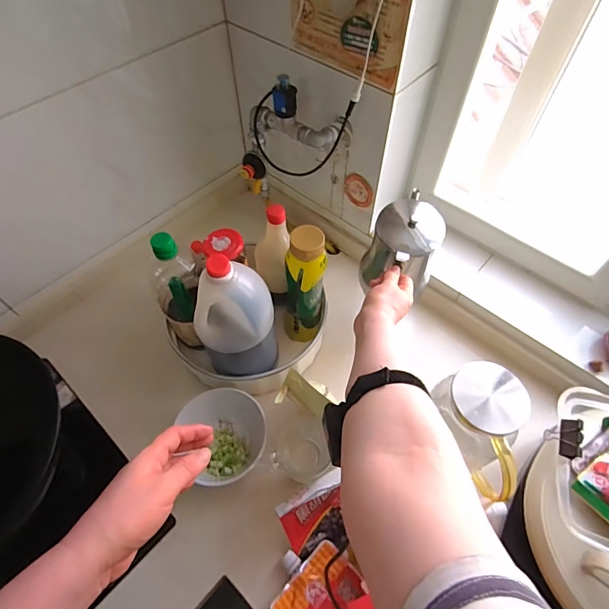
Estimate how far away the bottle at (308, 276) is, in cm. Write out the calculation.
Opposite edges: (309, 224), (299, 341)
Actual span ≈ 19.9 cm
Apparent span = √((309 − 299)² + (341 − 224)²) = 117 px
Focal length ≈ 400 px
Distance = focal length × actual span / apparent span = 400 × 19.9 / 117 = 68.0 cm
